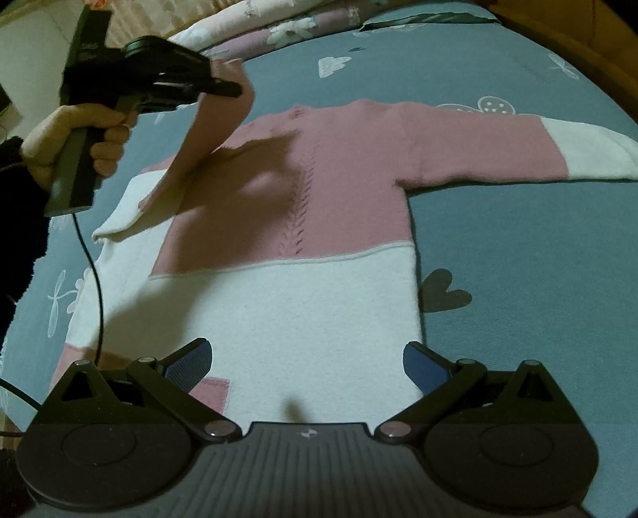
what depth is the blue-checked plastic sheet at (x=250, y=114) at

not in this picture

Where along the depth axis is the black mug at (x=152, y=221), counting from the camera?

not in frame

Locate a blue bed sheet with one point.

(x=538, y=279)

